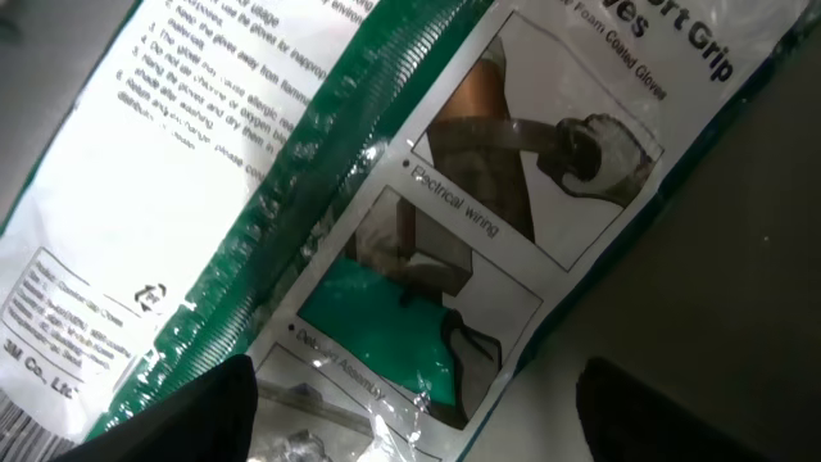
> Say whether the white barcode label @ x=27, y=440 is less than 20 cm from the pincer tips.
Yes
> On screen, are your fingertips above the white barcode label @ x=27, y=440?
Yes
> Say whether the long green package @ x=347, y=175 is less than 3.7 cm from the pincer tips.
No
